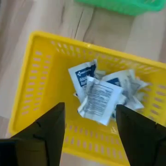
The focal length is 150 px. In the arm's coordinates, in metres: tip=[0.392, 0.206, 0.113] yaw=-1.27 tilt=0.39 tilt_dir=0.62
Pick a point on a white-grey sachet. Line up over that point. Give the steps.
White-grey sachet: pixel (100, 99)
Going straight down, the gripper lands at: (94, 101)
Gap right in the picture ≈ 0.006 m
Gap up in the picture ≈ 0.002 m
Picture right, in the arm's axes = (cos(yaw), sin(yaw)) = (cos(-1.27), sin(-1.27)) = (0.296, -0.955)
Picture up, in the arm's axes = (-sin(yaw), cos(yaw)) = (0.955, 0.296)
Move = gap right × picture right + gap up × picture up = 0.006 × (0.296, -0.955) + 0.002 × (0.955, 0.296) = (0.004, -0.005) m
New position = tip + move = (0.392, 0.206) + (0.004, -0.005) = (0.396, 0.201) m
Length of the move = √(0.004² + (-0.005)²) = 0.006 m
Lined up to begin with (within 0.02 m)? 0.006 < 0.02, so yes
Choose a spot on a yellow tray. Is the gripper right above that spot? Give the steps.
Yellow tray: pixel (33, 92)
Going straight down, the gripper lands at: (94, 101)
Gap right in the picture ≈ -0.073 m
Gap up in the picture ≈ 0.011 m
Picture right, in the arm's axes = (cos(yaw), sin(yaw)) = (cos(-1.27), sin(-1.27)) = (0.296, -0.955)
Picture up, in the arm's axes = (-sin(yaw), cos(yaw)) = (0.955, 0.296)
Move = gap right × picture right + gap up × picture up = -0.073 × (0.296, -0.955) + 0.011 × (0.955, 0.296) = (-0.011, 0.073) m
New position = tip + move = (0.392, 0.206) + (-0.011, 0.073) = (0.381, 0.279) m
Length of the move = √((-0.011)² + 0.073²) = 0.074 m
Lined up (within 0.02 m)? 0.074 ≥ 0.02, so no
